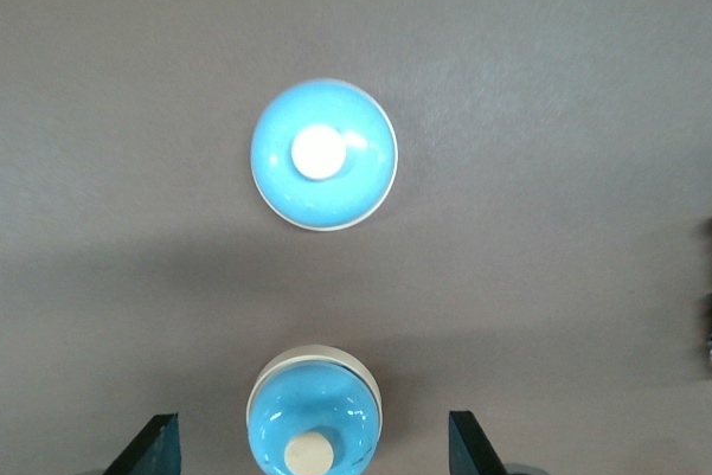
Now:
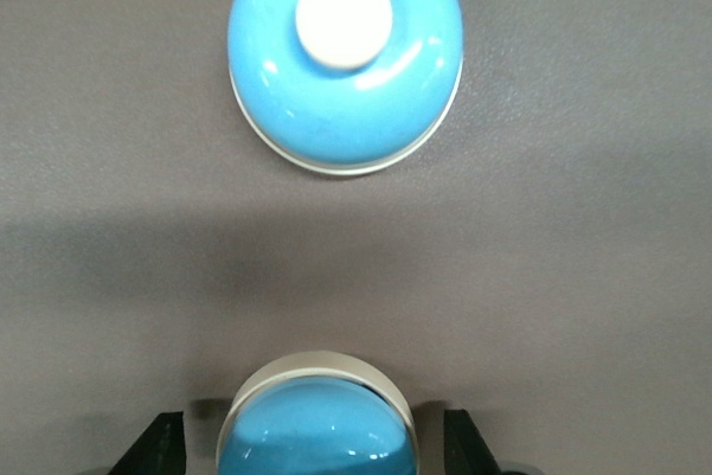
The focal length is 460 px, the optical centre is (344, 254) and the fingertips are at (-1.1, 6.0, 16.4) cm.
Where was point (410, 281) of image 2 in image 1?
[373, 297]
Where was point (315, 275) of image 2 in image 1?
[310, 294]
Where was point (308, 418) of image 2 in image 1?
[306, 387]
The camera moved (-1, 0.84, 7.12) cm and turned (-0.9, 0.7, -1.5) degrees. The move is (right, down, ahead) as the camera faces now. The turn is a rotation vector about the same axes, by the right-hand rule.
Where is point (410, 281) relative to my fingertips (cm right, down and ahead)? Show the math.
In image 1: (373, 297)
Lens distortion: small
Without the rotation = (373, 297) rotated by (0.9, -0.7, 1.5) degrees = (366, 290)
Disparity in x = 366 − 410 = -44 px
Pixels from centre = 366 − 344 = 22 px
Depth = (focal length × move right − pixels from centre × move ahead) ÷ disparity = (460 × (-1) − 22 × 7.12) ÷ (-44) = (-460 − 156.64) ÷ (-44) = -616.64 ÷ (-44) = 14.0 cm
Right of the camera = (x − centre x) × depth ÷ focal length = (410 − 344) × 14.0 ÷ 460 = 2.0 cm
Down from the camera = (y − centre y) × depth ÷ focal length = (281 − 254) × 14.0 ÷ 460 = 0.8 cm
From the fingertips = (right, down, depth) − fingertips = (2.0, 0.8, 14.0) − (-1.1, 6.0, 16.4) = (3.1, -5.2, -2.4) cm
Between the fingers? no
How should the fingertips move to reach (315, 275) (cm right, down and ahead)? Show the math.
In image 1: (310, 294)
Lens distortion: small
Without the rotation = (310, 294) rotated by (0.9, -0.7, 1.5) degrees = (303, 286)
Disparity in x = 303 − 315 = -12 px
Pixels from centre = 303 − 344 = -41 px
Depth = (focal length × move right − pixels from centre × move ahead) ÷ disparity = (460 × (-1) − (-41) × 7.12) ÷ (-12) = (-460 − (-291.92)) ÷ (-12) = -168.08 ÷ (-12) = 14.0 cm
Right of the camera = (x − centre x) × depth ÷ focal length = (315 − 344) × 14.0 ÷ 460 = -0.9 cm
Down from the camera = (y − centre y) × depth ÷ focal length = (275 − 254) × 14.0 ÷ 460 = 0.6 cm
From the fingertips = (right, down, depth) − fingertips = (-0.9, 0.6, 14.0) − (-1.1, 6.0, 16.4) = (0.2, -5.4, -2.4) cm
Between the fingers? no
